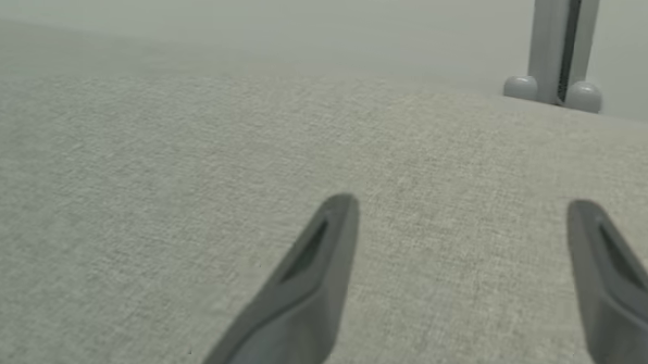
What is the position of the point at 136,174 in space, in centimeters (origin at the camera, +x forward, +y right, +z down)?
(25.2, -7.7, -0.3)

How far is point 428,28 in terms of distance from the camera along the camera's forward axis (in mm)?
585

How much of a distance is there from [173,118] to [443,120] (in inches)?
5.38

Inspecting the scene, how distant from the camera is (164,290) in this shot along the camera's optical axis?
0.192 meters

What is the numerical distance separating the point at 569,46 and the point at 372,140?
376 mm

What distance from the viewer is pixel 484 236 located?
191mm

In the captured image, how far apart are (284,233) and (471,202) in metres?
0.073

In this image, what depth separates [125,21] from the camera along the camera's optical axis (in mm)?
839

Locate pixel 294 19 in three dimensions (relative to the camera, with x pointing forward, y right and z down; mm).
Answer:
(677, -34, -200)

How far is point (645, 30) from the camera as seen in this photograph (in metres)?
0.460

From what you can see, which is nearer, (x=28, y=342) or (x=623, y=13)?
(x=28, y=342)

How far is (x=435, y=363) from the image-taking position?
151 millimetres

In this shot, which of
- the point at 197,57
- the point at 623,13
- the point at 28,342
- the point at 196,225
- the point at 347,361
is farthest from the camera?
the point at 623,13

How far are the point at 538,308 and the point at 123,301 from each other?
0.439 ft

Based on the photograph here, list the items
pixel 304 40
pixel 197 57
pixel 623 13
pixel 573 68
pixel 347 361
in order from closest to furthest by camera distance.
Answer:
pixel 347 361 < pixel 197 57 < pixel 623 13 < pixel 573 68 < pixel 304 40

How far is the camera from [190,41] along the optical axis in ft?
2.603

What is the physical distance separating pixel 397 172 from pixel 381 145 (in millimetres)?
28

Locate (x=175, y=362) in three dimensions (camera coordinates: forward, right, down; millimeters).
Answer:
(168, -42, 52)

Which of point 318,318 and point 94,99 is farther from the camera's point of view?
point 94,99

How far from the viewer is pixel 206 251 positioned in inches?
8.06

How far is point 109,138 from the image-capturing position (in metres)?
0.284

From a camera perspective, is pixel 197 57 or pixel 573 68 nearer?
pixel 197 57

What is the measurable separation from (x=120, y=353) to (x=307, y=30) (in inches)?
21.99
